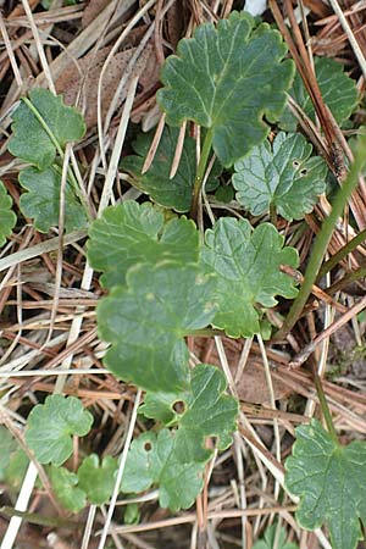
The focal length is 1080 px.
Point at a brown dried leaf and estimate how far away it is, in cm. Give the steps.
Location: (111, 79)
Edges: (64, 95), (155, 61)
Apparent size = sqrt((155 - 64)^2 + (95 - 61)^2) = 97 px
Real size: about 2.9 cm
Depth = focal length * real size / apparent size = 1080 * 2.9 / 97 = 32.3 cm
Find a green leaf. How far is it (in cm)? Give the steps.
Location: (228, 83)
Edges: (214, 149), (251, 17)
Apparent size = sqrt((251 - 214)^2 + (149 - 17)^2) = 137 px
Real size: about 3.6 cm
Depth = focal length * real size / apparent size = 1080 * 3.6 / 137 = 28.4 cm
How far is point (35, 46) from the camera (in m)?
0.323
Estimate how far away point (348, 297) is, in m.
0.328
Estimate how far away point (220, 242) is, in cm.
30.2
